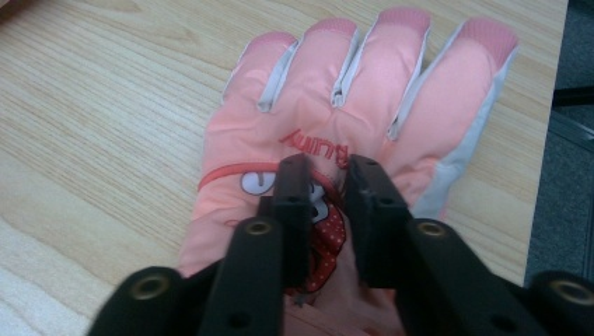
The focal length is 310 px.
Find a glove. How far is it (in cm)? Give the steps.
Position in the image: (328, 97)
Endpoints: (221, 107), (449, 186)
Span in the image = √((449 - 221)² + (186 - 107)²) = 241 px
Real span ≈ 8.6 cm
Depth = focal length · real span / span in the image = 310 · 8.6 / 241 = 11.1 cm
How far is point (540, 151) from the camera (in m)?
0.157
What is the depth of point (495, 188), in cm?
14.4
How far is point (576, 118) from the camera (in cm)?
97.3
